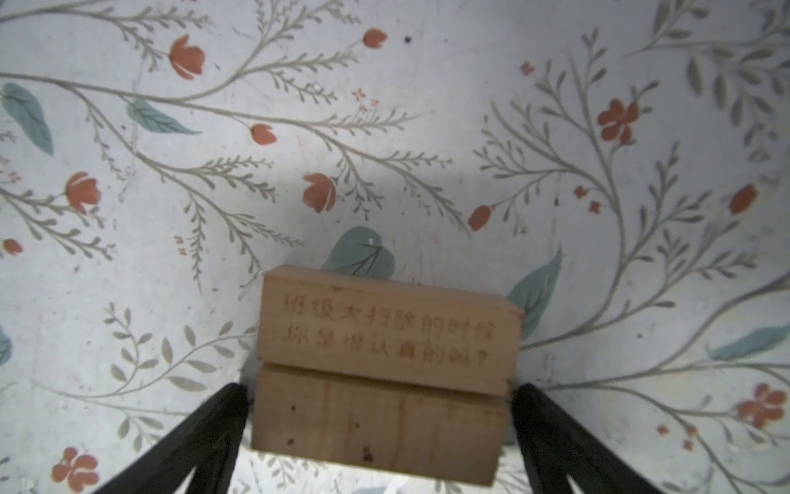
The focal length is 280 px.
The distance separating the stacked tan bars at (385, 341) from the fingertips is 1.1 in.
